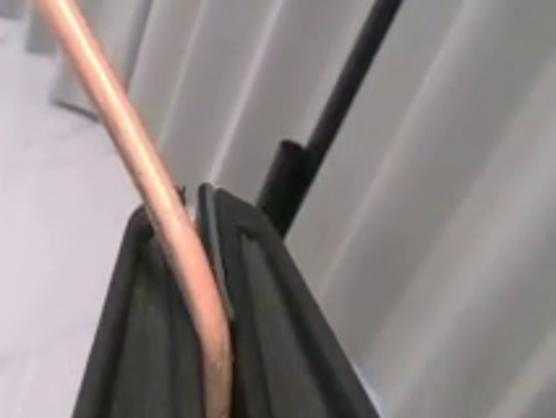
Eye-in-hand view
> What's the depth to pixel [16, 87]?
around 2.2 m
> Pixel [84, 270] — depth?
around 1.7 m
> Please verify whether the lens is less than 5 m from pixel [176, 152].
yes
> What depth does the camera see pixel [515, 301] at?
around 1.4 m
